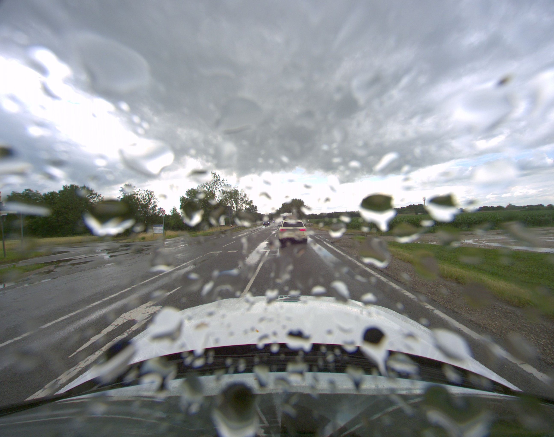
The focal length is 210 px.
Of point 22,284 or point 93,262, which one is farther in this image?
point 93,262

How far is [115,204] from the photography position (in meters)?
41.9

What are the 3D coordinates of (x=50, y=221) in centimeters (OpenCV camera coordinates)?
(-4608, 76, 4137)

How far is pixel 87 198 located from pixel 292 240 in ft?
187

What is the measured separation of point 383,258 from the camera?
312 inches

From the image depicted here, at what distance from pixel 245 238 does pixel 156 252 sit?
664cm

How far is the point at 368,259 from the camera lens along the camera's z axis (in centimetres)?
773

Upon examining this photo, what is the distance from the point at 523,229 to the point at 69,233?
2896 inches

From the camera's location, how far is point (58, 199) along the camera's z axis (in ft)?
138

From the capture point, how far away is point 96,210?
153 feet

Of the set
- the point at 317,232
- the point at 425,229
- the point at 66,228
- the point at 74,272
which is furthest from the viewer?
the point at 66,228

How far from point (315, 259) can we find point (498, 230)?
27293 mm

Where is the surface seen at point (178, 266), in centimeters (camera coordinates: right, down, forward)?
(-350, 167, 708)

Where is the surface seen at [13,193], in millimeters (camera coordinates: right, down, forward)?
(-54630, -4900, 42444)

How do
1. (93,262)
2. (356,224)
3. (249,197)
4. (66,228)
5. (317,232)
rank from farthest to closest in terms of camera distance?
(249,197), (66,228), (356,224), (317,232), (93,262)

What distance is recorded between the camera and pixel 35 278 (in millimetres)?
6734

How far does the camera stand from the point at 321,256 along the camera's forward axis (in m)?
8.14

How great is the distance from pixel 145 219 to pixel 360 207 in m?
48.4

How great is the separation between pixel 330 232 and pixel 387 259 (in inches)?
575

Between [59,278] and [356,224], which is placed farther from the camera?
[356,224]

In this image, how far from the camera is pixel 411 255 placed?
845 centimetres

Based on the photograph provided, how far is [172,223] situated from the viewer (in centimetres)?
5263

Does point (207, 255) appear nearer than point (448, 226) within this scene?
Yes
